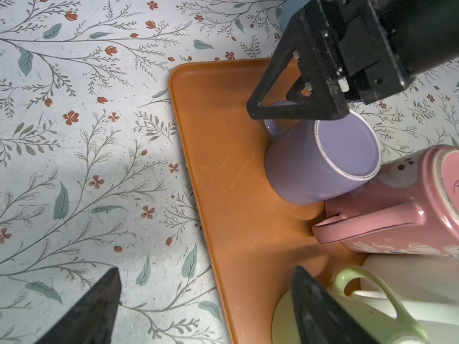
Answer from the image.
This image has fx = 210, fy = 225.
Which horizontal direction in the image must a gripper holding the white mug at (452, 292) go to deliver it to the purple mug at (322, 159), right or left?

Left

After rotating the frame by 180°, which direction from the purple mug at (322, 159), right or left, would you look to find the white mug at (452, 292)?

Left

